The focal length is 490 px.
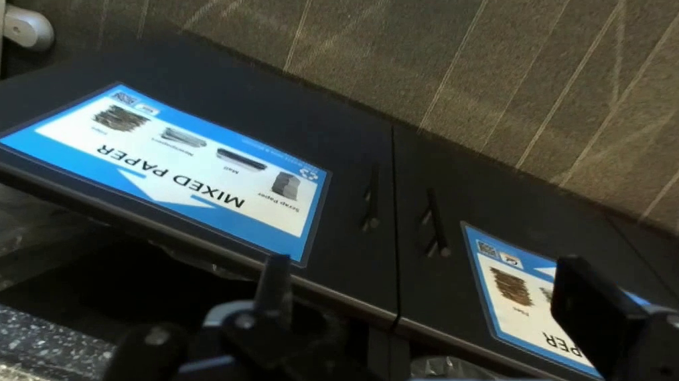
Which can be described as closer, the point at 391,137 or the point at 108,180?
the point at 108,180

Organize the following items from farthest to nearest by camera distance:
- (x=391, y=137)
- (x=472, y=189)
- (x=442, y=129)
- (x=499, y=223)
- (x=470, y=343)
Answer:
(x=442, y=129), (x=391, y=137), (x=472, y=189), (x=499, y=223), (x=470, y=343)

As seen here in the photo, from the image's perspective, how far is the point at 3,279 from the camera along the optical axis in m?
0.495

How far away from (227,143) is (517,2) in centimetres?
63.5

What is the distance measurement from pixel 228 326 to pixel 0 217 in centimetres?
45.1

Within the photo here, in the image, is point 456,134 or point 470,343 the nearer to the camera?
point 470,343

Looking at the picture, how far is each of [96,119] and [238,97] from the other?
256 millimetres

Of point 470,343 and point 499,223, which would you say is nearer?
point 470,343

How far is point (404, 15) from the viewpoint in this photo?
0.947 metres

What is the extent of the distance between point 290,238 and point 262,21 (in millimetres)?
654

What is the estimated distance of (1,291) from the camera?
506 mm

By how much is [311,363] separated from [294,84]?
33.09 inches

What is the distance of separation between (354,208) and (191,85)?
0.314 m

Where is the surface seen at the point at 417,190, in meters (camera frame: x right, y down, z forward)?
(0.111, 0.000, 0.703)

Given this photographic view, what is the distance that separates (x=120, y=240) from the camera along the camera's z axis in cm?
51.1

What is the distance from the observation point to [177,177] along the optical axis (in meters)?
0.472

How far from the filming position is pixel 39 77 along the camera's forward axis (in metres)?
0.537

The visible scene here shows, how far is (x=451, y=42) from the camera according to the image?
0.958m

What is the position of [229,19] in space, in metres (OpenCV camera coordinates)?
(-0.220, -0.342, 0.985)

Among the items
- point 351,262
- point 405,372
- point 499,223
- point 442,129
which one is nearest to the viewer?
point 405,372

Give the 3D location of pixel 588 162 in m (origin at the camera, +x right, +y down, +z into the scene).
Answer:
(0.515, -0.059, 1.030)

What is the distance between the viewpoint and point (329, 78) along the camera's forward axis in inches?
40.03

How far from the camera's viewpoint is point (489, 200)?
0.787 m
